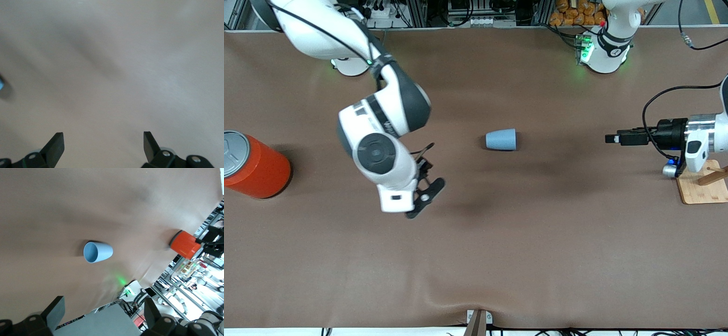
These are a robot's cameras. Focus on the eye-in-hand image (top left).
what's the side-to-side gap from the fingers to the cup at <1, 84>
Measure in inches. 11.7 inches to the left
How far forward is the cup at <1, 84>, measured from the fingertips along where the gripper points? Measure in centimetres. roughly 21.7 centimetres
